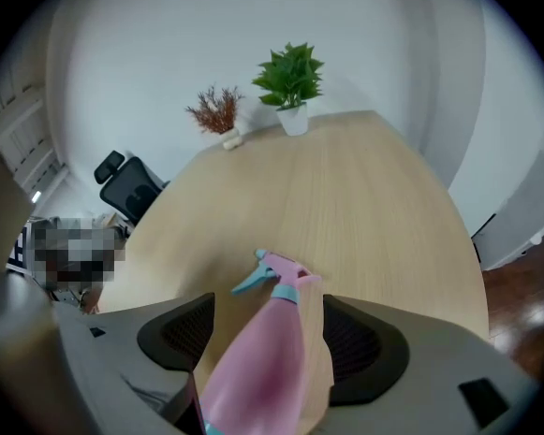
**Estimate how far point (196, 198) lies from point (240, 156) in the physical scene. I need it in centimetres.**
25.0 cm

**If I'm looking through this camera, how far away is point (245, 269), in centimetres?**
22.8 cm

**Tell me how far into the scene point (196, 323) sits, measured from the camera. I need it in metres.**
0.057 m

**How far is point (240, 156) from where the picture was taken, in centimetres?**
55.8 cm

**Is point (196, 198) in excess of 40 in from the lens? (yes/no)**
No

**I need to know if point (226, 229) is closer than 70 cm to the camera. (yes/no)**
Yes

